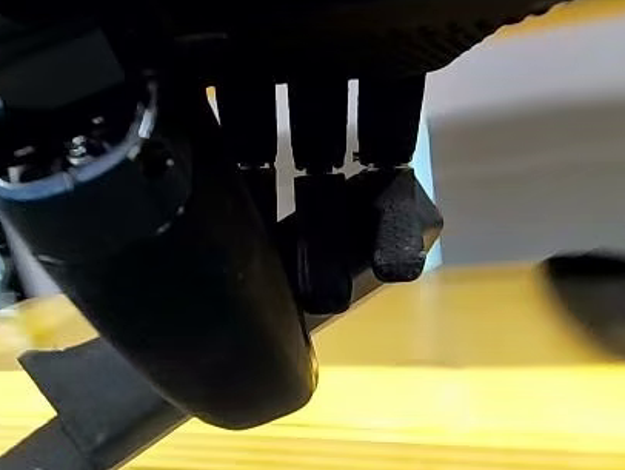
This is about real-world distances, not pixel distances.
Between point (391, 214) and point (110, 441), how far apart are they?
9.9 cm

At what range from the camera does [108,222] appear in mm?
54

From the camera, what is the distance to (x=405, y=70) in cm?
8.1

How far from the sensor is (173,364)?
0.071m

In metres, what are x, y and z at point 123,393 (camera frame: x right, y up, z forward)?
(-0.054, -0.045, 0.127)

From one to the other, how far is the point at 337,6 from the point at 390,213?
69 mm

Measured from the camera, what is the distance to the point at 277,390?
3.42 inches

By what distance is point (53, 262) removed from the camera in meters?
0.058

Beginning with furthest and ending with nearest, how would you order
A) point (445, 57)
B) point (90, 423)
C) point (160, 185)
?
point (90, 423) > point (445, 57) > point (160, 185)

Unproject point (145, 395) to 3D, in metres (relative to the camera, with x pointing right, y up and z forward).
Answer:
(-0.048, -0.045, 0.127)

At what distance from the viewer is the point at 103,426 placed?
0.406ft

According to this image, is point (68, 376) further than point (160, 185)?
Yes

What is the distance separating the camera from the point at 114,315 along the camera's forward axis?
0.208ft

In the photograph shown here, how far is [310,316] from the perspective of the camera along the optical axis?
0.111 m

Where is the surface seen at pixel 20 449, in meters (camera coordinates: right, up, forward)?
(-0.086, -0.063, 0.128)

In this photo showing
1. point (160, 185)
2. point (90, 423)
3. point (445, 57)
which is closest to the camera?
point (160, 185)

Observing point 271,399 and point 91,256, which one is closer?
point 91,256

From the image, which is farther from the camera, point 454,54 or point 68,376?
point 68,376

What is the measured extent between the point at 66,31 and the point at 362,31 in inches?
1.42

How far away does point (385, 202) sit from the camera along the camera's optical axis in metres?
0.120

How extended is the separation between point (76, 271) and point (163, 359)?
2.0 centimetres
